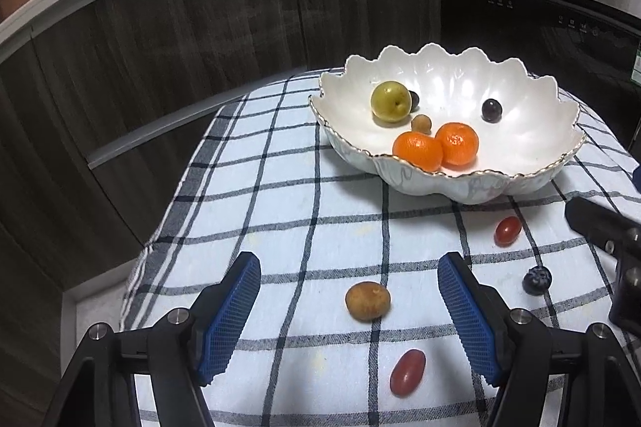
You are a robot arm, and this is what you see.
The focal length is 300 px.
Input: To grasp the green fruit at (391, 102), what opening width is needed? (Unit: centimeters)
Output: 4.8
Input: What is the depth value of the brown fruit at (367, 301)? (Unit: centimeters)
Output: 17.3
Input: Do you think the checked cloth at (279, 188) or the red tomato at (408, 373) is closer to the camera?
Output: red tomato
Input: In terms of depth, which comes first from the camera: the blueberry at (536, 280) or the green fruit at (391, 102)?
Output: blueberry
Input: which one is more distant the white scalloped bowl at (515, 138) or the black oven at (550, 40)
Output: black oven
